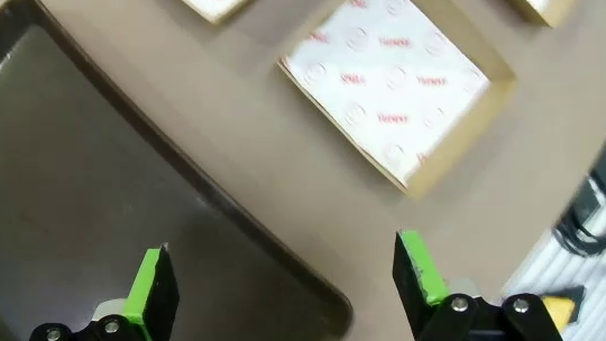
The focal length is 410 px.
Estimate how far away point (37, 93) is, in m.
0.294
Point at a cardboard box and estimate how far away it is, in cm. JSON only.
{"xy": [446, 18], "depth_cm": 30.1}
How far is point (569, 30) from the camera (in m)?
0.320
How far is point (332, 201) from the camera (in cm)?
30.3
